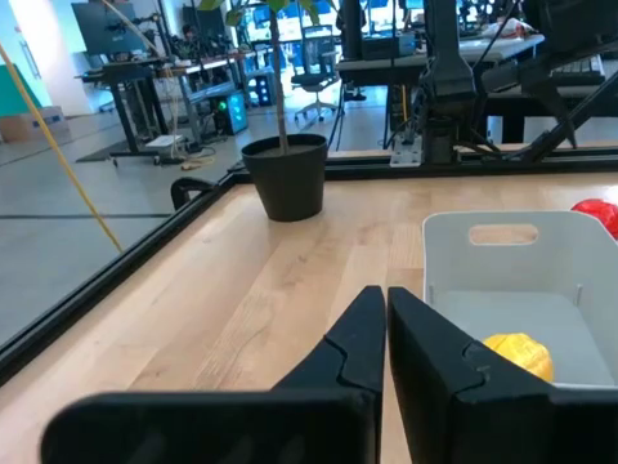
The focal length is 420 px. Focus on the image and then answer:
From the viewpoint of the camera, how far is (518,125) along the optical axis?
0.96 meters

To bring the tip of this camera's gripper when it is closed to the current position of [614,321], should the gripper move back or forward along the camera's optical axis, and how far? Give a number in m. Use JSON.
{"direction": "forward", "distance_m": 0.157}

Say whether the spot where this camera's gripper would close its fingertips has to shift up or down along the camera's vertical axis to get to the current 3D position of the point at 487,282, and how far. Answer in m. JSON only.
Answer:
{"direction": "down", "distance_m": 0.026}

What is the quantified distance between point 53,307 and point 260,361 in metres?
0.23

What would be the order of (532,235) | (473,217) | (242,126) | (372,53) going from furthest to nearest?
(242,126)
(372,53)
(532,235)
(473,217)

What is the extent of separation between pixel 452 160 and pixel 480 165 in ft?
0.15

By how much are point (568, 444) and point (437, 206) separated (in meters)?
0.55

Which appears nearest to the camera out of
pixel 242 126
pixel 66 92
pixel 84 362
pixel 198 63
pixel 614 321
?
pixel 614 321

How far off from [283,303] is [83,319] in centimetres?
20.7

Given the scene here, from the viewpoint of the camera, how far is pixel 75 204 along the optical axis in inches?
137.99

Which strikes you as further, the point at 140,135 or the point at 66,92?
the point at 66,92

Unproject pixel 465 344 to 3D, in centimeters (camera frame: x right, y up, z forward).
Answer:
(2.7, -2.0, 7.1)

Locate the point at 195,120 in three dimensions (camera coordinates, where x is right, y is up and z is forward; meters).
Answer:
(-1.126, 1.116, 4.308)

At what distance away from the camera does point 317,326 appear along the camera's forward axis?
0.37 metres

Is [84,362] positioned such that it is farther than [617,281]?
Yes

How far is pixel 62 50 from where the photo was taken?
17.105 ft

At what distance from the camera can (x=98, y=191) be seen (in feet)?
12.14

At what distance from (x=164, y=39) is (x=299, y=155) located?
3952mm

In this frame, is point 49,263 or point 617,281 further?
point 49,263

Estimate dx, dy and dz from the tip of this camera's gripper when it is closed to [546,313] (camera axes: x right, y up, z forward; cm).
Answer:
(17.8, -4.8, 22.1)

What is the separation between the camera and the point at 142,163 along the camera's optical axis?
4.37m

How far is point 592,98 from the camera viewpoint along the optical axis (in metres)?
0.57

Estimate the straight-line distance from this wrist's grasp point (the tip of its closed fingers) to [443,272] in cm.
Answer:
28.0

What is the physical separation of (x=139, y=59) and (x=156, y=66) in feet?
0.47

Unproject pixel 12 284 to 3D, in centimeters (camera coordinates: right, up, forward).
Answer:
(-159.6, -28.3, 240.2)

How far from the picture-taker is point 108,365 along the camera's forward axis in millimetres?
366

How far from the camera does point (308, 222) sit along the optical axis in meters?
0.57
